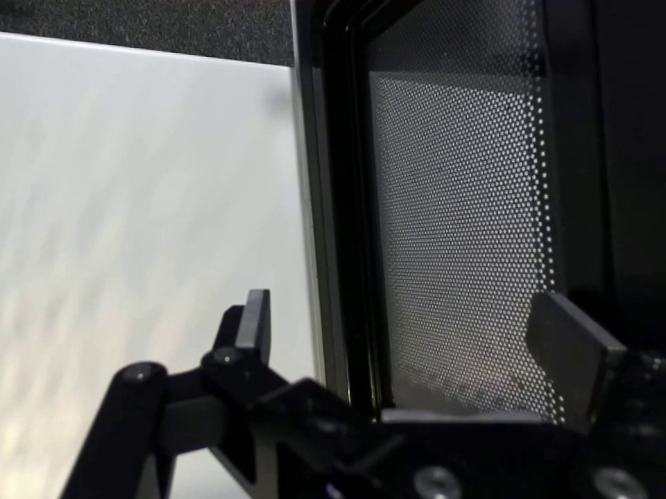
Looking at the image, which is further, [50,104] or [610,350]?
[50,104]

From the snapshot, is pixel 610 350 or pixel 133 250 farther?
pixel 133 250

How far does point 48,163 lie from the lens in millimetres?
274

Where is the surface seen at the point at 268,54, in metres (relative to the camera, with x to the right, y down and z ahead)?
(-0.181, -0.540, 1.303)

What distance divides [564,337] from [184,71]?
27.7 cm

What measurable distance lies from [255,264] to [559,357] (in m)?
0.225

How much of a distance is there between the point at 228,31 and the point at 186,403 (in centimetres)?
132.7

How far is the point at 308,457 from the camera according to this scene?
0.082m

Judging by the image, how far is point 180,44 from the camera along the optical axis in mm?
1196

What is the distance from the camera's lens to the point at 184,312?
30.8 cm

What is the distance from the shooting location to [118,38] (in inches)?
44.48

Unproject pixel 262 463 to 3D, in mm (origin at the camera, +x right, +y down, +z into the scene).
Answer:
(-14, 44, 96)

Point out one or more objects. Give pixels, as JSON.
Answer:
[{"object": "perforated screen", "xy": [463, 249]}]

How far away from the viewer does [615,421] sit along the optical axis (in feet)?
0.289

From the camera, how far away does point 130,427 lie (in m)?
0.088

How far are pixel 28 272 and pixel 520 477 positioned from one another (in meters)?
0.283

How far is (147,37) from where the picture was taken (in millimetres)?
1158

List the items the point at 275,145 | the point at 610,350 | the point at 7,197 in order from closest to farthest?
the point at 610,350, the point at 7,197, the point at 275,145
